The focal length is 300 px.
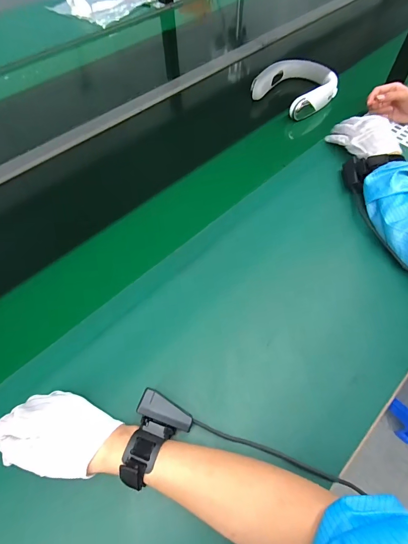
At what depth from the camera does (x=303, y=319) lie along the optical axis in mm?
465

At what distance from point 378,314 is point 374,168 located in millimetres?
282

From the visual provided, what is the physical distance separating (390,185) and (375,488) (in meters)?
0.983

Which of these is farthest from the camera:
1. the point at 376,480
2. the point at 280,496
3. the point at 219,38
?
the point at 219,38

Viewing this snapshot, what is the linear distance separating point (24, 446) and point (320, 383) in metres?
0.370

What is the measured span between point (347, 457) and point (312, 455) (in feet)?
0.136

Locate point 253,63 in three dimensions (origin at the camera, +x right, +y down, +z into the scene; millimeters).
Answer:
(277, -1164, 1676)

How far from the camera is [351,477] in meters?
0.964

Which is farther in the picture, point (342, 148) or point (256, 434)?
point (342, 148)

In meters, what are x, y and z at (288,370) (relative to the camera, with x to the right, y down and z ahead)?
(0.122, 0.142, 0.433)

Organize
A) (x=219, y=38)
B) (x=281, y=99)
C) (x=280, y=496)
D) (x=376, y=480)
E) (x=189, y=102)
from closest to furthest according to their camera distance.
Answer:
(x=280, y=496) → (x=281, y=99) → (x=376, y=480) → (x=189, y=102) → (x=219, y=38)

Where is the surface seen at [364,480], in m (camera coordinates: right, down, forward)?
(0.520, 0.675, 0.969)

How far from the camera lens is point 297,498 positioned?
29.5cm

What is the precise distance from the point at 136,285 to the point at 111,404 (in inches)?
7.03

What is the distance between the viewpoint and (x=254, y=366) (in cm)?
43.9

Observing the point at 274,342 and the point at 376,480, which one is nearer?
the point at 274,342

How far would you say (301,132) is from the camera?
79.6 centimetres

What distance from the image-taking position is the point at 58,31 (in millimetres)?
1151

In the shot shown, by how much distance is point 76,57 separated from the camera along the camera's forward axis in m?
0.966

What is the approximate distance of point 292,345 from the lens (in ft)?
1.461

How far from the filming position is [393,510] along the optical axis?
261 millimetres

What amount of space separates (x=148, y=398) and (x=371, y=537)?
0.805 ft
